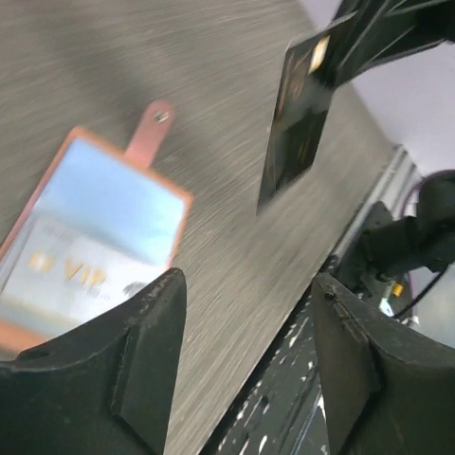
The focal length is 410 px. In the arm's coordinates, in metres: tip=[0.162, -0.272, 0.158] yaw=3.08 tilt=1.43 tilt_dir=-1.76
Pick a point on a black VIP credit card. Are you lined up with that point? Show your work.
Black VIP credit card: at (305, 87)
Going straight down, the gripper lands at: (84, 350)
Offset right in the image ≈ 0.007 m
Offset up in the image ≈ 0.081 m
Image right, in the arm's axes = (cos(yaw), sin(yaw)) = (cos(3.08), sin(3.08)) = (-0.998, 0.062)
Image up, in the arm's axes = (-sin(yaw), cos(yaw)) = (-0.062, -0.998)
Move = offset right * image right + offset up * image up = 0.007 * (-0.998, 0.062) + 0.081 * (-0.062, -0.998) = (-0.012, -0.080) m
New position = tip + move = (0.162, -0.272) + (-0.012, -0.080) = (0.150, -0.352) m
Distance to move = sqrt((-0.012)^2 + (-0.080)^2) = 0.081 m
Lined up (within 0.02 m)? 0.081 >= 0.02, so no
